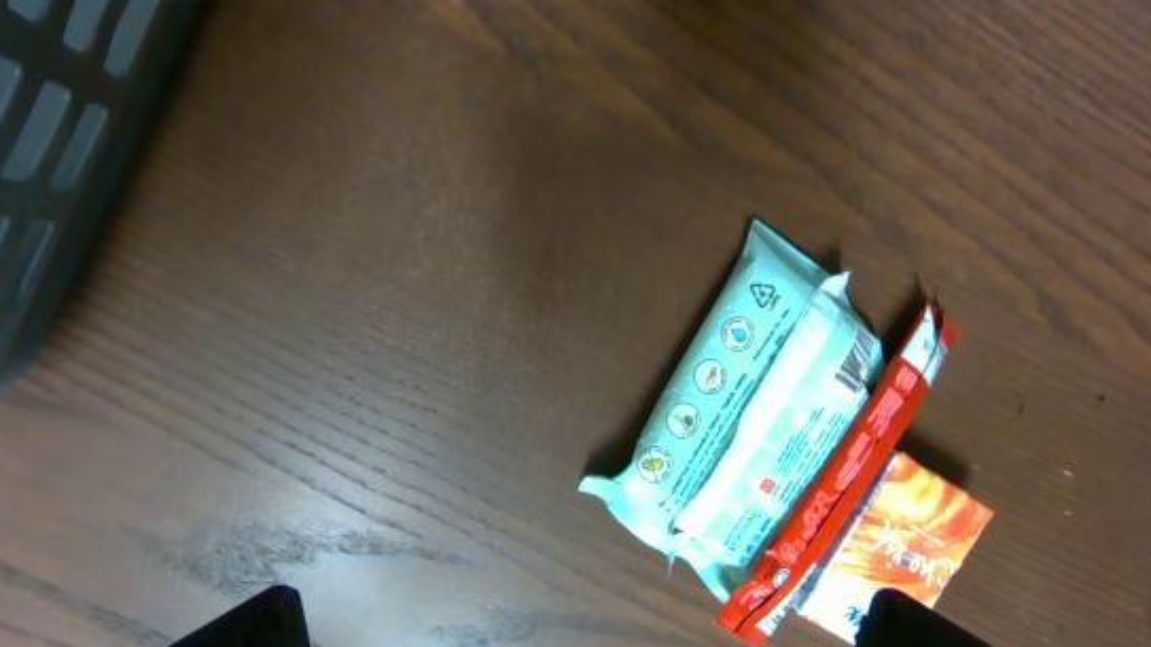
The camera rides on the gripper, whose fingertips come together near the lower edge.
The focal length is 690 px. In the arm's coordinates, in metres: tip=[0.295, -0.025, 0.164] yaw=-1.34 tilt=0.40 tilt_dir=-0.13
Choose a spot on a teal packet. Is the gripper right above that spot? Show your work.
Teal packet: pixel (764, 399)
Where the gripper would land: (508, 432)
Offset right in the picture ≈ 0.093 m
Offset up in the picture ≈ 0.015 m
Picture right, in the arm's axes = (cos(yaw), sin(yaw)) = (cos(-1.34), sin(-1.34)) = (0.229, -0.973)
Picture up, in the arm's axes = (-sin(yaw), cos(yaw)) = (0.973, 0.229)
Move = offset right * picture right + offset up * picture up = 0.093 * (0.229, -0.973) + 0.015 * (0.973, 0.229) = (0.036, -0.087) m
Goal = tip + move = (0.295, -0.025) + (0.036, -0.087) = (0.331, -0.112) m
Distance to move = sqrt(0.036^2 + (-0.087)^2) = 0.094 m
Lined up (within 0.02 m)? 0.094 >= 0.02, so no
